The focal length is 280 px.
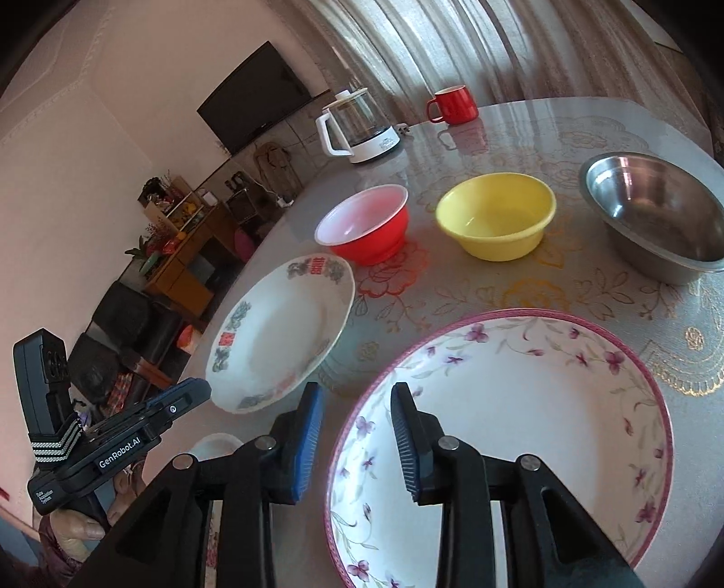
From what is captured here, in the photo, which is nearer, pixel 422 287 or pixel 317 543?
pixel 317 543

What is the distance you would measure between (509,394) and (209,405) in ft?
1.082

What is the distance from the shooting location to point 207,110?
5.449 feet

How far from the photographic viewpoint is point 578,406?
0.387 ft

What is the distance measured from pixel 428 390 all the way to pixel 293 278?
218 mm

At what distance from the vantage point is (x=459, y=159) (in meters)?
0.383

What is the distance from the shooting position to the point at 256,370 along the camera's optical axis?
0.926 feet

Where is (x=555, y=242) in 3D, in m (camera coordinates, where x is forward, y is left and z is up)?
(0.201, -0.183, 0.068)

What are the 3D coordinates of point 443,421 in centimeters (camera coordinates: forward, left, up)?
(16.1, -5.6, -6.7)

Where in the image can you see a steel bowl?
(652, 213)

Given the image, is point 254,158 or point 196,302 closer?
point 254,158

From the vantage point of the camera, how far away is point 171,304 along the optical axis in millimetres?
2219

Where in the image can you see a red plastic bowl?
[364,224]

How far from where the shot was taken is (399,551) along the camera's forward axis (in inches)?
4.67

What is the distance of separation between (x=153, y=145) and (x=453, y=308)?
11.677ft

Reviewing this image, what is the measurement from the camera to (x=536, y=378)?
0.144m

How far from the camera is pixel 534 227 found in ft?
0.562

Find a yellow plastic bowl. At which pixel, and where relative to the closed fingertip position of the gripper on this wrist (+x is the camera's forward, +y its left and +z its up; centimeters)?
(496, 217), offset (12.2, -14.5, 13.9)

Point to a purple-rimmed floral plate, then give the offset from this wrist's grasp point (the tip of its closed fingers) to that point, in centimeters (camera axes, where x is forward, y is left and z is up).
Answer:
(521, 430), offset (0.3, -9.6, -3.1)

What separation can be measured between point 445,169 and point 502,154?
0.099m

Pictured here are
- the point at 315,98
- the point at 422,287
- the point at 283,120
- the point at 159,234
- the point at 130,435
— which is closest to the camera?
the point at 130,435
